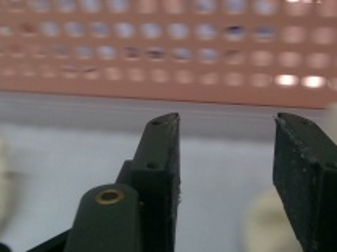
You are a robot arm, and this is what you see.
[request] Give me the depth of the pink basket near (x=215, y=53). In inches, please.
[reply] 7.3
[request] Along the viewing direction, how far away is pixel (x=123, y=140), in inches?
[reply] 8.1
[request] Estimate how far from the lens pixel (x=196, y=200) is. In inches, please.
[reply] 6.6
[request] What's the distance from my viewpoint to pixel (x=143, y=22), in inches?
[reply] 7.1
[request] How far away from the viewer does pixel (x=104, y=35) sit, in inches?
[reply] 7.6
[request] What depth does the camera see pixel (x=6, y=205) at, in inches?
[reply] 7.2
[request] What distance separates pixel (x=143, y=22) from the pink basket near (x=215, y=53), in inches?
[reply] 1.6
[request] Depth estimate for pixel (x=292, y=66), please. In inches, please.
[reply] 7.0
